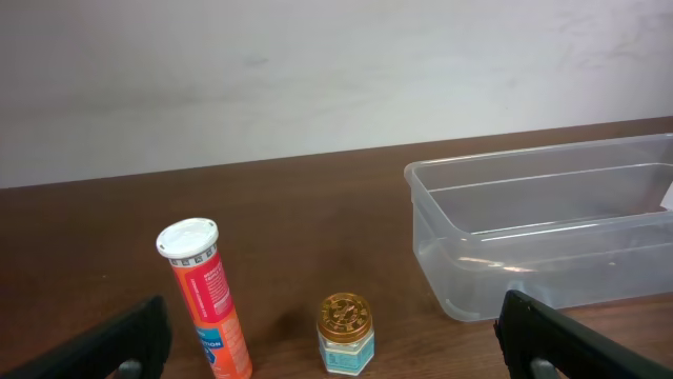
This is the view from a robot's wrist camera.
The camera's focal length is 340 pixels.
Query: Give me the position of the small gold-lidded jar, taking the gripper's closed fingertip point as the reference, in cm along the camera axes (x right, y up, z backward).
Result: (0.6, -5.6, -14.8)
